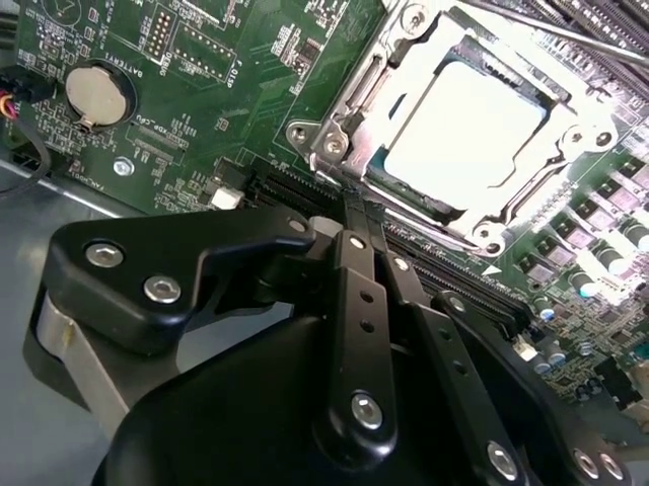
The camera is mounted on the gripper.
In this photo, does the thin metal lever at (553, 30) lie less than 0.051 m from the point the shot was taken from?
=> No
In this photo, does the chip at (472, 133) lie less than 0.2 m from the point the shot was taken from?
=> Yes
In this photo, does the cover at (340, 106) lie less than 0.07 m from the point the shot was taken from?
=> No
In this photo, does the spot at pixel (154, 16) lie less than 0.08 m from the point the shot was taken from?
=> No
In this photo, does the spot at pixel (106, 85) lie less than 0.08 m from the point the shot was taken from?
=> No
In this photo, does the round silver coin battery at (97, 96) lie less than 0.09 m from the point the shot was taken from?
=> No
